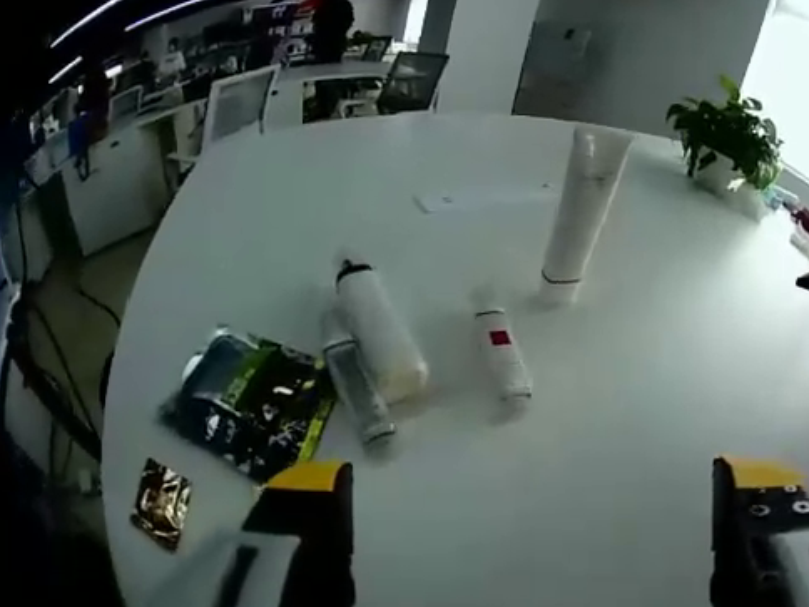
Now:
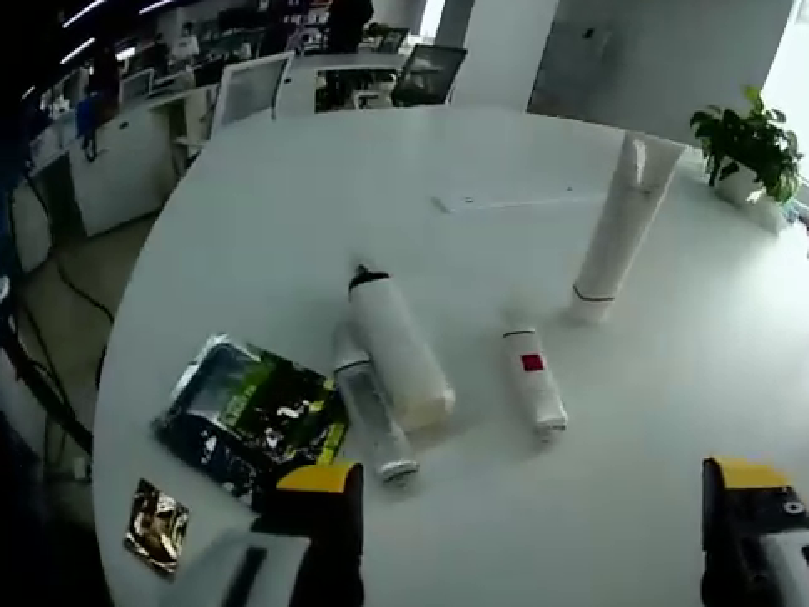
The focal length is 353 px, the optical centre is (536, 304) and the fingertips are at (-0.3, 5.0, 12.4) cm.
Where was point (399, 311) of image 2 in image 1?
[381, 298]
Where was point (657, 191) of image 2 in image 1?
[610, 178]
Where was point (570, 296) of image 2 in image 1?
[540, 281]
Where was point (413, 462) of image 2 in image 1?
[392, 425]
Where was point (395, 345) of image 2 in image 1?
[377, 328]
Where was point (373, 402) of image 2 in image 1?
[358, 377]
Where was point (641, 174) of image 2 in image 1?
[592, 163]
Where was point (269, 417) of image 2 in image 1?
[266, 395]
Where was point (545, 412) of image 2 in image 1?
[513, 381]
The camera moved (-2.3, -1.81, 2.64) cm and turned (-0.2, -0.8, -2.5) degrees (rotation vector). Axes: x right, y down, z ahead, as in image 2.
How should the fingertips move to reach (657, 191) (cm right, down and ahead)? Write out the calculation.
Same point in image 1: (610, 178)
Lens distortion: too large to triangulate
Depth by eye ≈ 26.1 cm
Right of the camera ≈ 9.7 cm
Down from the camera ≈ -9.1 cm
Offset = (right, down, depth) - fingertips = (9.7, -9.1, 26.1) - (-0.3, 5.0, 12.4) = (10.0, -14.1, 13.7) cm
Between the fingers? no
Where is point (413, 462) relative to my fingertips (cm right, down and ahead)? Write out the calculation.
Same point in image 1: (392, 425)
Lens distortion: too large to triangulate
Depth by eye ≈ 18.2 cm
Right of the camera ≈ -7.1 cm
Down from the camera ≈ 9.2 cm
Offset = (right, down, depth) - fingertips = (-7.1, 9.2, 18.2) - (-0.3, 5.0, 12.4) = (-6.8, 4.2, 5.8) cm
Between the fingers? no
